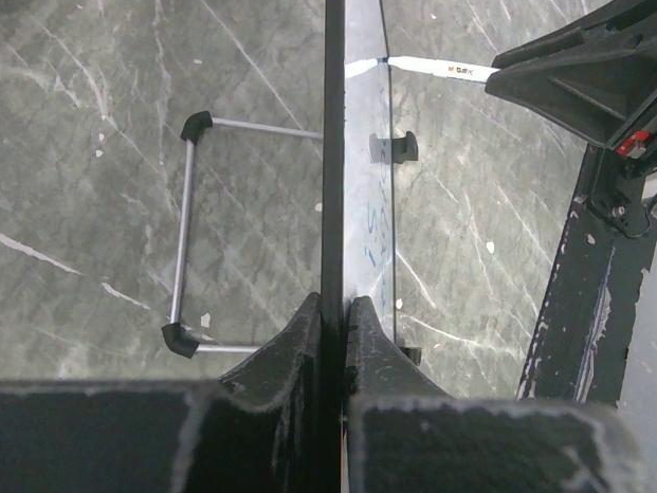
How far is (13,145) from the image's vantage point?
0.272 metres

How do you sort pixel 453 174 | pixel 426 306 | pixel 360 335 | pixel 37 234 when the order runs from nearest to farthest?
pixel 360 335, pixel 37 234, pixel 426 306, pixel 453 174

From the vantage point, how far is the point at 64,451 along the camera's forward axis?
0.033 meters

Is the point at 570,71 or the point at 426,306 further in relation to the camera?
the point at 426,306

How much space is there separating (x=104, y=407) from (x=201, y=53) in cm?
33.2

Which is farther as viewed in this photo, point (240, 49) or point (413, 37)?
point (413, 37)

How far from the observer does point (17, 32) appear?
28.3 cm

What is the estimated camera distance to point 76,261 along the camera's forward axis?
0.274m

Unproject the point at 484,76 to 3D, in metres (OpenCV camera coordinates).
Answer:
(0.094, -0.103, 0.270)

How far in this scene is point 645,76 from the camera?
222mm

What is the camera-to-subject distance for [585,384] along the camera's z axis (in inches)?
15.71

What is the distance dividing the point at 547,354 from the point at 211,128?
13.19 inches

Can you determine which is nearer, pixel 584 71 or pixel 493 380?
pixel 584 71

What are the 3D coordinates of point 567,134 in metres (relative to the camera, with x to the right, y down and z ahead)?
(0.247, -0.115, 0.454)

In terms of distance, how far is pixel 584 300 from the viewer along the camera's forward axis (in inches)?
16.49

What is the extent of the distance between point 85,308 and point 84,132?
0.106 metres

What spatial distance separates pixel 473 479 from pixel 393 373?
0.054m

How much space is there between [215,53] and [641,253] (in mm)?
457

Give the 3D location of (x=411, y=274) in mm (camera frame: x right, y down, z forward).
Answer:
(65, 22, 355)

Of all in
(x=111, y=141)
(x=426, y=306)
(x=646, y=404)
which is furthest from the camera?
(x=646, y=404)

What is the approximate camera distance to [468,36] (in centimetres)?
42.5

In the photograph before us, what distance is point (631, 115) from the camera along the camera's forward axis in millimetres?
237

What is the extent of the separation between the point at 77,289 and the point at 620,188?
49.3cm
